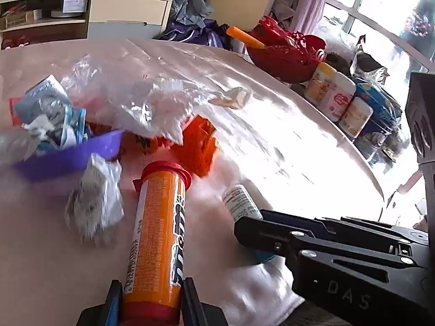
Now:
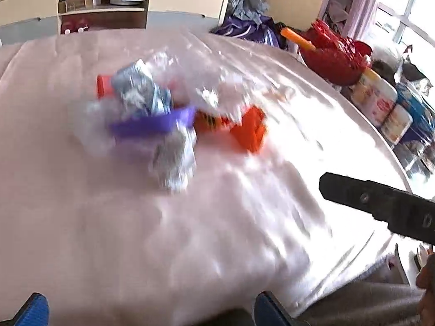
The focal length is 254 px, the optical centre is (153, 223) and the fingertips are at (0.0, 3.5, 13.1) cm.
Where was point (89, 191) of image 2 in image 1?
out of view
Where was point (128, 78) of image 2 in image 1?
[36, 100]
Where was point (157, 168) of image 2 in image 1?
[75, 218]
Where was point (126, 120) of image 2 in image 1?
[29, 157]
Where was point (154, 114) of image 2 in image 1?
[62, 146]
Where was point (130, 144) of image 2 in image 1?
[47, 186]
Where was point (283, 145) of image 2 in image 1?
[238, 160]
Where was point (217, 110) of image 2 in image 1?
[149, 129]
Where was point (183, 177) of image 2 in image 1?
[109, 226]
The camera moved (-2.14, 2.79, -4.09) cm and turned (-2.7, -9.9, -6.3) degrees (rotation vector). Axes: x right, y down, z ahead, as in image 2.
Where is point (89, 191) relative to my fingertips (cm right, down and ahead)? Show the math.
In image 1: out of view, so can't triangulate
Estimated depth ≈ 17.9 cm
Right of the camera ≈ -4.7 cm
Down from the camera ≈ -2.3 cm
Offset = (right, down, depth) - fingertips = (-4.7, -2.3, 17.9) - (0.0, 3.5, 13.1) = (-4.7, -5.8, 4.8) cm
If I closed now, would that point be between the fingertips? no
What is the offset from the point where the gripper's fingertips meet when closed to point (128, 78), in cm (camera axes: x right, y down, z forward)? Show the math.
In image 1: (36, 100)
Lens distortion: too large to triangulate
Estimated depth ≈ 18.2 cm
Right of the camera ≈ -2.1 cm
Down from the camera ≈ -11.8 cm
Offset = (right, down, depth) - fingertips = (-2.1, -11.8, 18.2) - (0.0, 3.5, 13.1) = (-2.1, -15.3, 5.1) cm
If I closed now, would that point be between the fingertips? no
